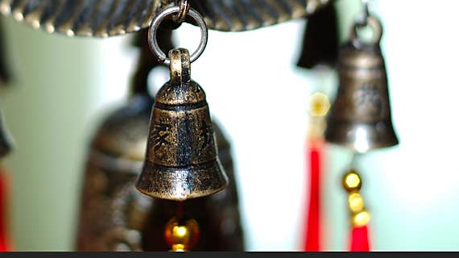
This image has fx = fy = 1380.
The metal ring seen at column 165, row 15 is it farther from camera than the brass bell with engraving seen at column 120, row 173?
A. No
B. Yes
A

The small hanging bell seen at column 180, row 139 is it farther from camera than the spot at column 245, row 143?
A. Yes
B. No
B

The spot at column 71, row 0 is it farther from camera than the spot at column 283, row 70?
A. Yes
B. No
B

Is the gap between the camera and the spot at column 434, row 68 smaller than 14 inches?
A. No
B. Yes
A

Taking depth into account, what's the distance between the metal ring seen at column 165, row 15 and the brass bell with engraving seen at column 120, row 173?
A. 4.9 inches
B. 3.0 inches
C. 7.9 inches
B

